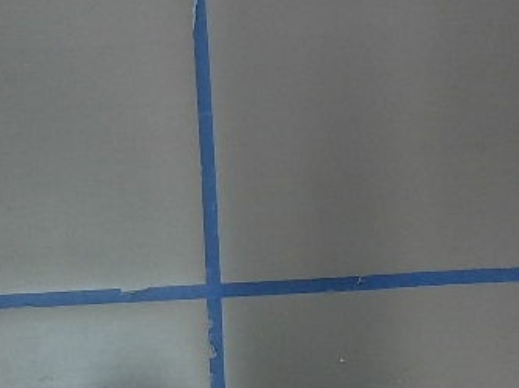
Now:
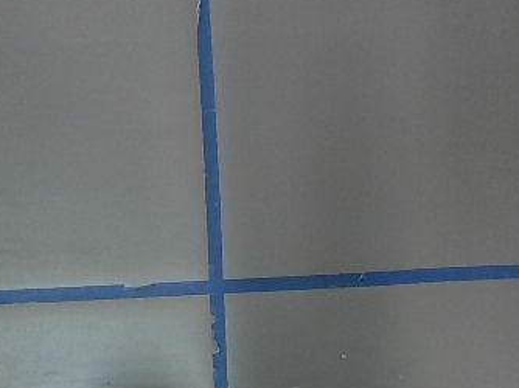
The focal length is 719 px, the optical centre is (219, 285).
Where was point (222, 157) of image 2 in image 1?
[219, 160]
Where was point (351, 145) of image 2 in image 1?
[349, 147]
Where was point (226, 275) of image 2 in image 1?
[223, 279]
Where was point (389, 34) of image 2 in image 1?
[387, 36]
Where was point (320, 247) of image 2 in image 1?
[318, 250]
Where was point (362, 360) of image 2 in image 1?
[361, 365]
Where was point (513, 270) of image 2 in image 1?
[513, 273]
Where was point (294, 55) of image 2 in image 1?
[291, 56]
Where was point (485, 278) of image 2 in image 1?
[485, 281]
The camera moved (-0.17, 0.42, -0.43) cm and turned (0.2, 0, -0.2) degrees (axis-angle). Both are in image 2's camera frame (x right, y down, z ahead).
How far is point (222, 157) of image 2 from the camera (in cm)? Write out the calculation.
In image 1: (219, 160)
Lens distortion: small
With the camera's turn undone = (219, 160) rotated by (-0.2, 0, 0.2) degrees = (219, 163)
Shift in y = 163 - 157 = 6 px, too small to triangulate
Depth ~ 49.6 cm
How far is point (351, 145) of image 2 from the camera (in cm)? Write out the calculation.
In image 1: (349, 147)
Lens distortion: small
With the camera's turn undone = (349, 147) rotated by (-0.2, 0, 0.2) degrees = (349, 150)
Shift in y = 150 - 145 = 5 px, too small to triangulate
Depth ~ 49.5 cm
